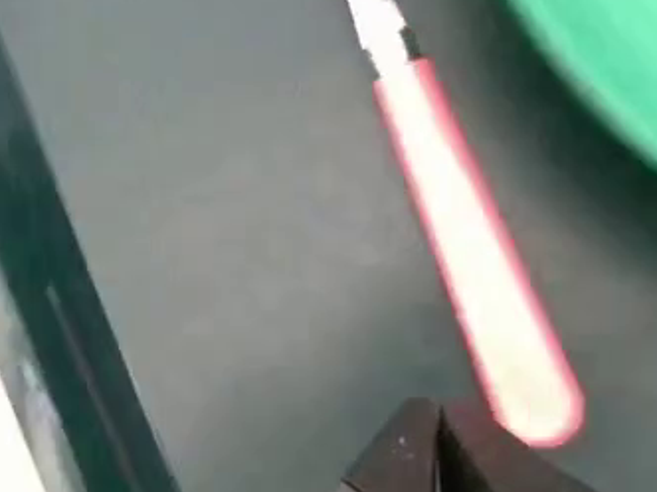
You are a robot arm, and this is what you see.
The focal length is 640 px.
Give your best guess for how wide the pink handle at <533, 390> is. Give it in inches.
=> ~0.7 in
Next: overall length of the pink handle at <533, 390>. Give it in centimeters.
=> ~10.1 cm
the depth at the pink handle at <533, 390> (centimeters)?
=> ~15.6 cm
